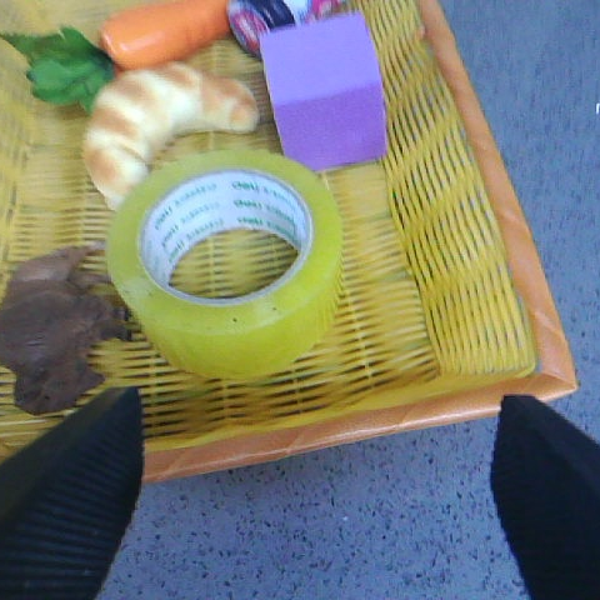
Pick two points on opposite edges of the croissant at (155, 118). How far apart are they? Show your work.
Physical size ≈ 9.9 cm
Endpoints: (85, 158), (229, 78)
Size in the image = √((229 − 85)² + (158 − 78)²) = 165 px
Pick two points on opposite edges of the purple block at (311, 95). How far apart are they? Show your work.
Physical size ≈ 5.8 cm
Endpoints: (271, 104), (381, 82)
Size in the image = √((381 − 271)² + (104 − 82)²) = 112 px
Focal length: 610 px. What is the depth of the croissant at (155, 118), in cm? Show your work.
Distance = focal length × physical size / size in the image = 610 × 9.9 / 165 = 36.6 cm
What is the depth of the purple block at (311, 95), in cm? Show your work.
Distance = focal length × physical size / size in the image = 610 × 5.8 / 112 = 31.6 cm
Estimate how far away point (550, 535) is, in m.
0.09
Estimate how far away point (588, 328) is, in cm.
32.8
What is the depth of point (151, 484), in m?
0.28
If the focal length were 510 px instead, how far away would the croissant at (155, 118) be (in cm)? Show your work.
Distance = focal length × physical size / size in the image = 510 × 9.9 / 165 = 30.6 cm
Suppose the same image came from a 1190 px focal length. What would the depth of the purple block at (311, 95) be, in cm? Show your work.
Distance = focal length × physical size / size in the image = 1190 × 5.8 / 112 = 61.6 cm
